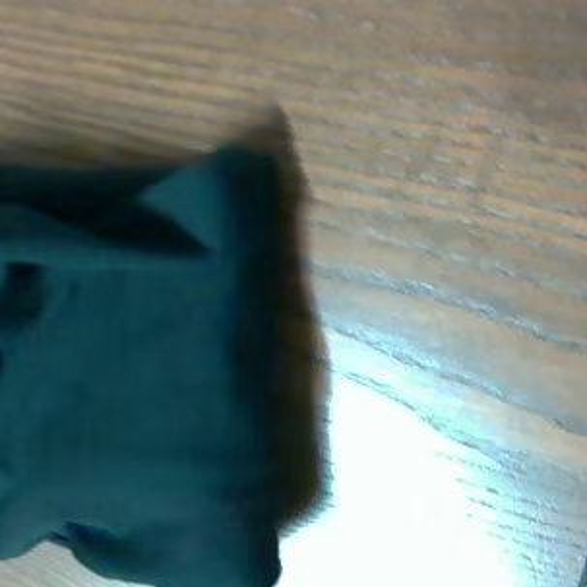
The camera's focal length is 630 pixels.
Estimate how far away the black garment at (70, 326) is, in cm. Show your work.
Real size: about 15.7 cm
Edge pixels: (58, 171), (91, 567)
Size in pixels = sqrt((91 - 58)^2 + (567 - 171)^2) = 397 px
Depth = focal length * real size / size in pixels = 630 * 15.7 / 397 = 24.9 cm
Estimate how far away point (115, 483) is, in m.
0.23
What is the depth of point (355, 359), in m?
0.23
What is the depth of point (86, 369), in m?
0.24
